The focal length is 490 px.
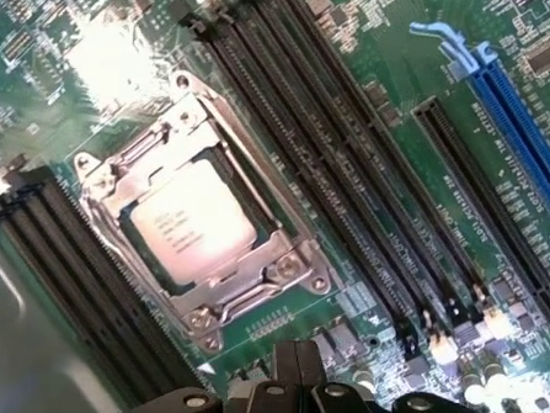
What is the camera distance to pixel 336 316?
0.194 m

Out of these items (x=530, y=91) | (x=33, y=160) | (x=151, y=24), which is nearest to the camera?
(x=530, y=91)

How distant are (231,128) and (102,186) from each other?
0.060 m

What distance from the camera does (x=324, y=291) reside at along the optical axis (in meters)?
0.192

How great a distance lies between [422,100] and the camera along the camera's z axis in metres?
0.171

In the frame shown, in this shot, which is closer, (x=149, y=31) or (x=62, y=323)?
(x=149, y=31)

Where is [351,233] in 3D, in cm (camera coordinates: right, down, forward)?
(2.9, 1.0, 18.3)

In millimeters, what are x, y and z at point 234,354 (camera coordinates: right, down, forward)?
(-18, 64, 207)

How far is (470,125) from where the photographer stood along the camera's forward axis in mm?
169

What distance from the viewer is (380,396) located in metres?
0.198

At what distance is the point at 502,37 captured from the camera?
162mm

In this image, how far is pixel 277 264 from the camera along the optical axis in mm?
187

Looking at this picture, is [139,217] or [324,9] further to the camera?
[139,217]

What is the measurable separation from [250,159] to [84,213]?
3.18 inches

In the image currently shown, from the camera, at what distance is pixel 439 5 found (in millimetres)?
164

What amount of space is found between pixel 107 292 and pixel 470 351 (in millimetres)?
153

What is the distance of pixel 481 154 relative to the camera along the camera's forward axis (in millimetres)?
171

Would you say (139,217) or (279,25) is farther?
(139,217)

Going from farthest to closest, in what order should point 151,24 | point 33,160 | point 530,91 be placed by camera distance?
point 33,160 → point 151,24 → point 530,91

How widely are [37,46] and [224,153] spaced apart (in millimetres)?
91

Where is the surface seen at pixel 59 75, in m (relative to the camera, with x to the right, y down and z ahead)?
(-0.089, -0.054, 0.197)

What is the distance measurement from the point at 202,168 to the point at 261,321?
0.068 meters

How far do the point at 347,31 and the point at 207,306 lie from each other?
119 mm
